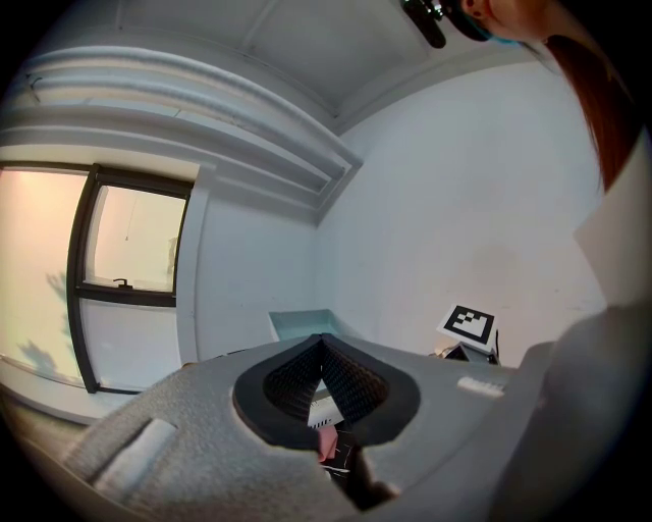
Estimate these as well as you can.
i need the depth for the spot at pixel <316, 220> Approximately 1.47m.
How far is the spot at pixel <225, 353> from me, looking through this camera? Looks like 0.85m.
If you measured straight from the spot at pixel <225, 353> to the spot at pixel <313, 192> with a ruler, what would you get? Close to 1.56m.
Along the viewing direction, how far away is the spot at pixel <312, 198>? Somewhere near 1.45m.
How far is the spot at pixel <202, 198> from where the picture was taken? About 0.79m.
